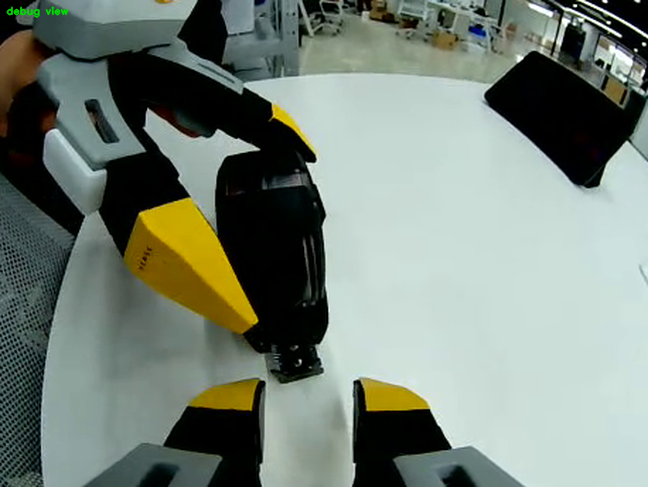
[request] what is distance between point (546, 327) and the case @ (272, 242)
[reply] It comes to 19.9 centimetres.
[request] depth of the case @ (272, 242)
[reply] It's about 12.6 centimetres away.
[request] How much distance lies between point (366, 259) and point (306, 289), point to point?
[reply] I get 8.4 centimetres.
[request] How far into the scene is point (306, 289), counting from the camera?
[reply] It's roughly 13.3 centimetres from the lens.
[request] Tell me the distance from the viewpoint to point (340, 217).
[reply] 23.4 centimetres, roughly.
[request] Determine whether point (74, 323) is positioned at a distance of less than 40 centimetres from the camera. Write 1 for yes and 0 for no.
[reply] 1
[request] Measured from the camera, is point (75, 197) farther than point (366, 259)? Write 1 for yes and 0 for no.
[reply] 0
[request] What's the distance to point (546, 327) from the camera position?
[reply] I'd say 16.7 centimetres.
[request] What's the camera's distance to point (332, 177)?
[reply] It's roughly 26.3 centimetres from the lens.
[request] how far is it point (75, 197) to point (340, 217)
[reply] Roughly 19.0 centimetres.
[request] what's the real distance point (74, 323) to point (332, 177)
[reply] It comes to 25.0 centimetres.
